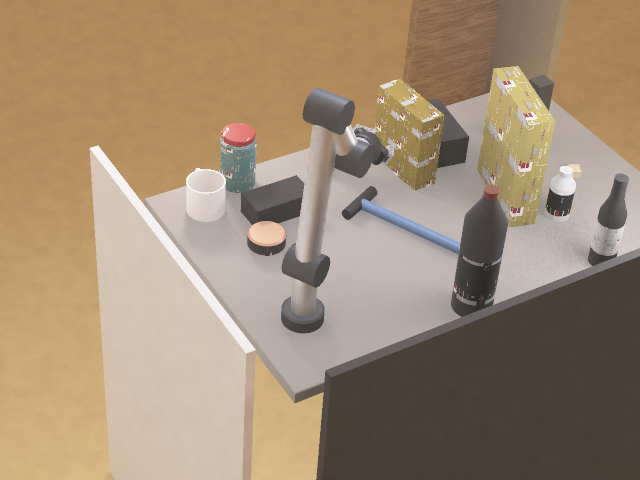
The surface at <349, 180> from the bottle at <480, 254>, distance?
About 1.8 feet.
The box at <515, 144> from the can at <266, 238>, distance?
About 1.9 feet.
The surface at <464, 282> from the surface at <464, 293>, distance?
About 0.1 feet.
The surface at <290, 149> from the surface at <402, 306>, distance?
About 6.5 feet.
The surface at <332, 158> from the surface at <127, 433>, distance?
About 3.7 feet.
